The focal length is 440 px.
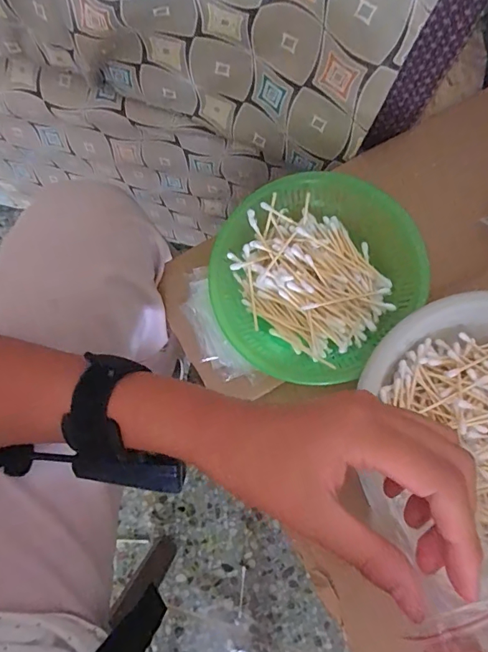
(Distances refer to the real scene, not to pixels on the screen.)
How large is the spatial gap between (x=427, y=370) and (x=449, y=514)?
180 millimetres

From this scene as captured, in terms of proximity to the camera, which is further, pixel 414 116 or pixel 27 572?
pixel 414 116

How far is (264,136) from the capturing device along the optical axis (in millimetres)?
451

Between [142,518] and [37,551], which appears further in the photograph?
[142,518]

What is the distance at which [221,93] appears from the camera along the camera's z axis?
1.425 feet

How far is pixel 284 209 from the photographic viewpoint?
1.175 feet

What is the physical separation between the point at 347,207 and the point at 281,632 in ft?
2.19

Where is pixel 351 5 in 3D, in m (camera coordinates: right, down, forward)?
(0.077, -0.227, 0.313)

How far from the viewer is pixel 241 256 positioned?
14.27 inches

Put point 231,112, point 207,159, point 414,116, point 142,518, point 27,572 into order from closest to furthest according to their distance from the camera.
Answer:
point 27,572 → point 414,116 → point 231,112 → point 207,159 → point 142,518

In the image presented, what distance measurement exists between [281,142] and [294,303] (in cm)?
19.3

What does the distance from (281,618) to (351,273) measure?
61.5 centimetres

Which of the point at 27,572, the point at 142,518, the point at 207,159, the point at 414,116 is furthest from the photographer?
the point at 142,518

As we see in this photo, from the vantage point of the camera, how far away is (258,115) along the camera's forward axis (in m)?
0.44

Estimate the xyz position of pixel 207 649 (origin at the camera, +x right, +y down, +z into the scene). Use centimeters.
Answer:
(-5.6, 49.8, 68.2)

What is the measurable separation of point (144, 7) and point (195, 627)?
2.617 feet

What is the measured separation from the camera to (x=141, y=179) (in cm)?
63.4

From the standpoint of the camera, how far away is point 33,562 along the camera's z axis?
0.33m

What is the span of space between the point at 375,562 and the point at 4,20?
1.774ft

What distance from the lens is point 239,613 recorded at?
0.70m

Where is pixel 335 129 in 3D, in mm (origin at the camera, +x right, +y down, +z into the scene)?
(82, -176, 396)

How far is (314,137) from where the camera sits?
417 millimetres

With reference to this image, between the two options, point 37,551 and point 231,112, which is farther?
point 231,112
